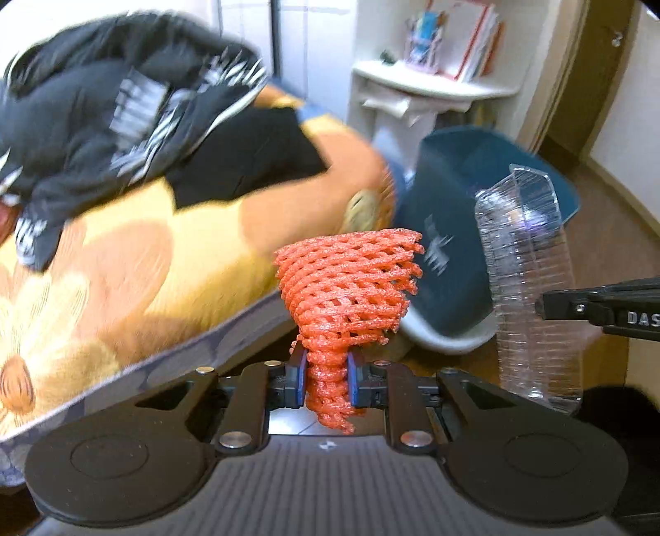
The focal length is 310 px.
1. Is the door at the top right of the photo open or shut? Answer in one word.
Open
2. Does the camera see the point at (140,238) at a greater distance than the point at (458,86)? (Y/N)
N
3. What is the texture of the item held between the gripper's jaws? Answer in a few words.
Open mesh netting
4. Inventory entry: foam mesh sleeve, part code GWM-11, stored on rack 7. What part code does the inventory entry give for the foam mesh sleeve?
GWM-11
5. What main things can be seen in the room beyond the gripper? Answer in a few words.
Bed, dark clothes, bin, clear ridged container, corner shelf, door
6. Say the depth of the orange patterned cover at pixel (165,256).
33.3cm
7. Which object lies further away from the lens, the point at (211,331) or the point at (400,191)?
The point at (400,191)
